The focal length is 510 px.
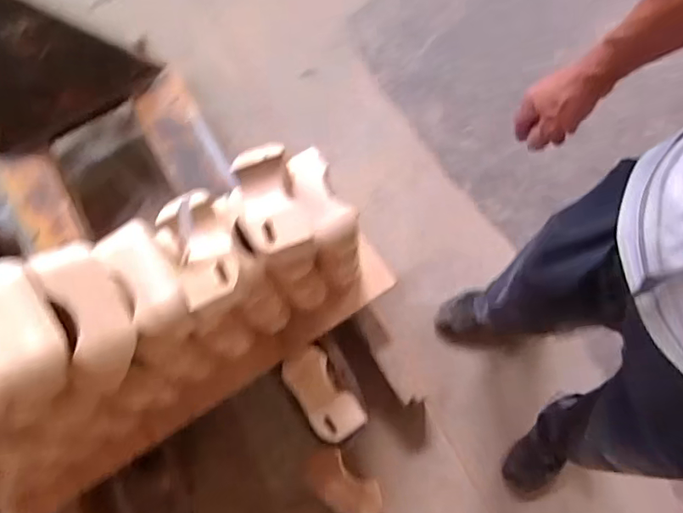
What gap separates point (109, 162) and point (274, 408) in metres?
0.803

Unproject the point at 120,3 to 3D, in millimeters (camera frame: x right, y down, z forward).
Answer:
(-718, -821, 1660)

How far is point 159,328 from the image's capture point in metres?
0.748

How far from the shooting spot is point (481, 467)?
112.3 cm

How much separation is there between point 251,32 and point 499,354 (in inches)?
44.20

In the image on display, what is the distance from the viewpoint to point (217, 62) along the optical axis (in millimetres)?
1434

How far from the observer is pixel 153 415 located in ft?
3.315

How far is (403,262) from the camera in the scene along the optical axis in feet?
4.173

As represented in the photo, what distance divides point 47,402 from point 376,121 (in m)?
1.033

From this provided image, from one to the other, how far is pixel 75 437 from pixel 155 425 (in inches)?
6.17

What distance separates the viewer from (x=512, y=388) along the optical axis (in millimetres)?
1147

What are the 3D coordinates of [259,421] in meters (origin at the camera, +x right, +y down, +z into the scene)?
(-0.186, 0.374, 1.142)

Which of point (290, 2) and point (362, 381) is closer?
point (362, 381)

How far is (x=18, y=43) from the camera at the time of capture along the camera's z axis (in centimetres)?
115.2

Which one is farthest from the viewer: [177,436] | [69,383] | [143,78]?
[143,78]

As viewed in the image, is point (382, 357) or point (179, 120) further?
point (179, 120)

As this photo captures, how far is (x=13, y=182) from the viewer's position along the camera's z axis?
4.331 ft

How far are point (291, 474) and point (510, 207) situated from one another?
0.828 metres

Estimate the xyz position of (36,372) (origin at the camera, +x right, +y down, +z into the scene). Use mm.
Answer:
(-422, 160, 691)

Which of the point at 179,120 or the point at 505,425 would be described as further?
the point at 179,120

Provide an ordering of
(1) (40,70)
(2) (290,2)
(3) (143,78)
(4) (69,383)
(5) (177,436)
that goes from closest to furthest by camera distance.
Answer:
(4) (69,383)
(5) (177,436)
(1) (40,70)
(3) (143,78)
(2) (290,2)

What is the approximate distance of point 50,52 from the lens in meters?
1.198

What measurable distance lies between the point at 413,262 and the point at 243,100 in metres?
0.640
